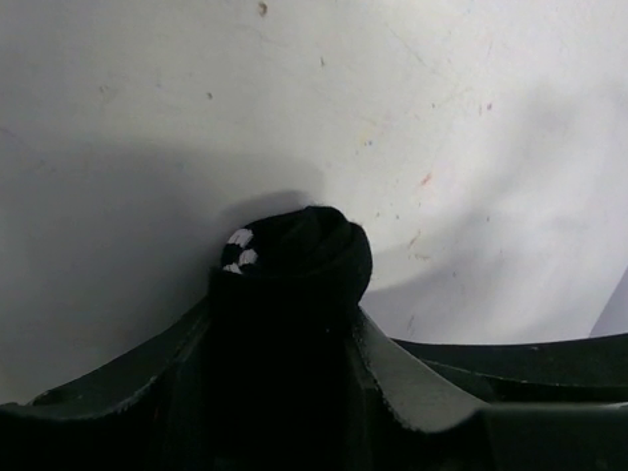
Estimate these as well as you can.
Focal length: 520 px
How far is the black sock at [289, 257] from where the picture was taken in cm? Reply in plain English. 13.2 cm or so.
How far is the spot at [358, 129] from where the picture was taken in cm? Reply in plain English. 16.0 cm or so.
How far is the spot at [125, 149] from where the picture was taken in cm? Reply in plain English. 11.0 cm or so.
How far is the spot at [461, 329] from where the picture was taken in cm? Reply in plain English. 30.3 cm or so.
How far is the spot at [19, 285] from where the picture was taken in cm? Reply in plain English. 10.7 cm or so.
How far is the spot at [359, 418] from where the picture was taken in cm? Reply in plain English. 8.5 cm or so.
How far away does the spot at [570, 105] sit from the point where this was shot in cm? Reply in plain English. It's roughly 26.6 cm from the lens.
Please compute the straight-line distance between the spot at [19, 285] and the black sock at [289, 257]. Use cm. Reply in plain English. Around 6.1 cm.
